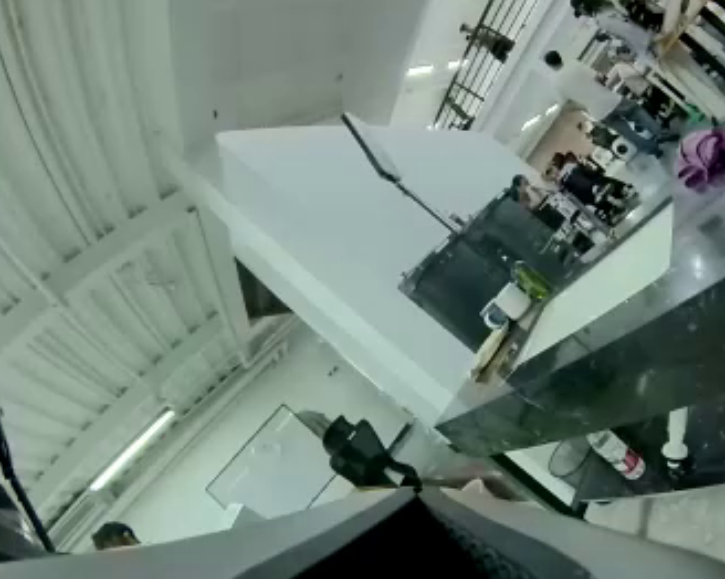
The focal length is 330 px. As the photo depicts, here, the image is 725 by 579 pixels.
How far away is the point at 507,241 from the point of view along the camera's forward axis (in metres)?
2.217

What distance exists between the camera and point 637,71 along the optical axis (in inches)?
113.03

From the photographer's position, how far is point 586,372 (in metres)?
0.393

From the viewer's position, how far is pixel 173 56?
4.266 ft

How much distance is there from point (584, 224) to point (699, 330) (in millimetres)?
499

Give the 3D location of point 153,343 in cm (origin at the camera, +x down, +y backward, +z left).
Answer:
(46.4, -295.5, 197.3)

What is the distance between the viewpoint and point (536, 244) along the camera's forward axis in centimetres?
221.8

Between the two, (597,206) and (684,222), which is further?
(597,206)

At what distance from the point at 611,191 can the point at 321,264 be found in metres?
2.972

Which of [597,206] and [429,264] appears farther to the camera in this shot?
[597,206]

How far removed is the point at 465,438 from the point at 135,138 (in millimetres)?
2159

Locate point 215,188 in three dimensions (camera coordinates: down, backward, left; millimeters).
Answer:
(-507, -1645, 738)

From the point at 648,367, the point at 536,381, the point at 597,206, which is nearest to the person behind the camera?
the point at 648,367

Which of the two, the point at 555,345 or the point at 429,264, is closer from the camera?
the point at 555,345

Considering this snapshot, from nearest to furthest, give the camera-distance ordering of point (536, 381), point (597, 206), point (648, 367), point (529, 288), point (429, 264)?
point (648, 367), point (536, 381), point (529, 288), point (429, 264), point (597, 206)

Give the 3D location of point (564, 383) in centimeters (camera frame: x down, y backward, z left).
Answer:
(13.8, -43.1, -30.1)

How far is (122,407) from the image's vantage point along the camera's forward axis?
287.3 centimetres

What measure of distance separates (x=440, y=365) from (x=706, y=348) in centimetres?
111.2

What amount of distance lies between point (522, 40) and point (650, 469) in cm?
624.3

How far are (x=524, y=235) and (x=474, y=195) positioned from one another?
1.139 m

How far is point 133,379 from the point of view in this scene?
295.2 centimetres

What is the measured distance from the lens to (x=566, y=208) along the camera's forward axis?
2.280 ft

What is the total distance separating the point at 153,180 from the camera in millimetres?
1970
